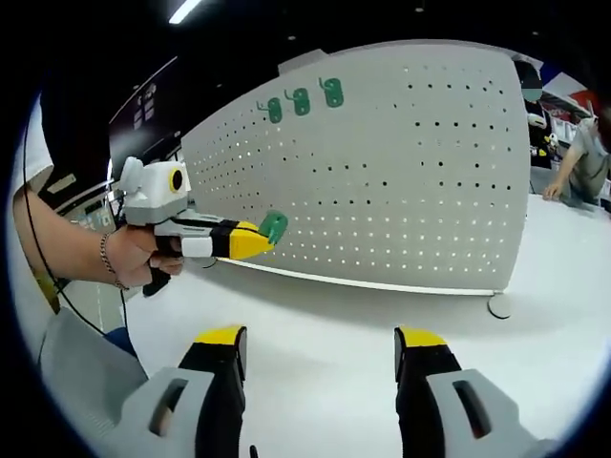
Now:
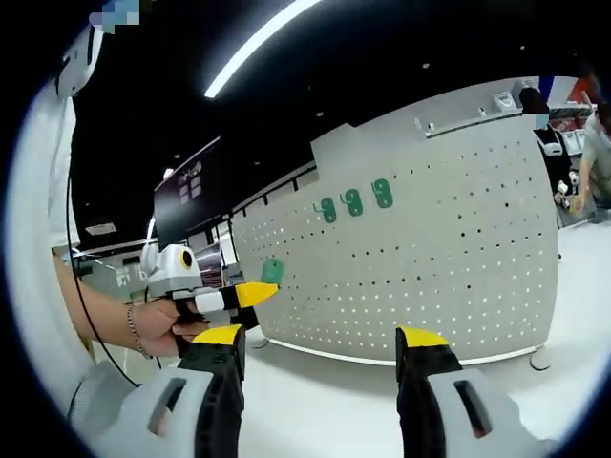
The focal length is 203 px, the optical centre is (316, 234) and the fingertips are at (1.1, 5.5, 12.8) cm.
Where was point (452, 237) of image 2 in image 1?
[408, 161]
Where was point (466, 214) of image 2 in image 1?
[427, 142]
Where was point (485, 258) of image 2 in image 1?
[443, 194]
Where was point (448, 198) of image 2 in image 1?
[408, 121]
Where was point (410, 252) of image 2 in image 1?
[360, 173]
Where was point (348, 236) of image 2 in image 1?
[295, 139]
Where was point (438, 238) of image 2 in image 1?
[392, 157]
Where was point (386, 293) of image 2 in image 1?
[332, 214]
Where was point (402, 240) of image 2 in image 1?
[351, 151]
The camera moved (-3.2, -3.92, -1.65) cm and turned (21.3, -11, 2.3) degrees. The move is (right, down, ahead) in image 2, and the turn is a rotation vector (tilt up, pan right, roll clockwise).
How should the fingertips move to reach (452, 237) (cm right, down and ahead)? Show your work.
Match in image 1: (408, 161)
Lens distortion: too large to triangulate
Depth by eye ≈ 23.6 cm
Right of the camera ≈ 19.0 cm
Down from the camera ≈ 0.4 cm
Offset = (right, down, depth) − fingertips = (19.0, 0.4, 23.6) − (1.1, 5.5, 12.8) = (17.9, -5.1, 10.8) cm
If I closed now, would that point be between the fingertips? no
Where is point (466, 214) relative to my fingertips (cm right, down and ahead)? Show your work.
Match in image 1: (427, 142)
Lens distortion: too large to triangulate
Depth by eye ≈ 22.0 cm
Right of the camera ≈ 20.4 cm
Down from the camera ≈ -2.8 cm
Offset = (right, down, depth) − fingertips = (20.4, -2.8, 22.0) − (1.1, 5.5, 12.8) = (19.3, -8.3, 9.2) cm
If I closed now, would that point be between the fingertips? no
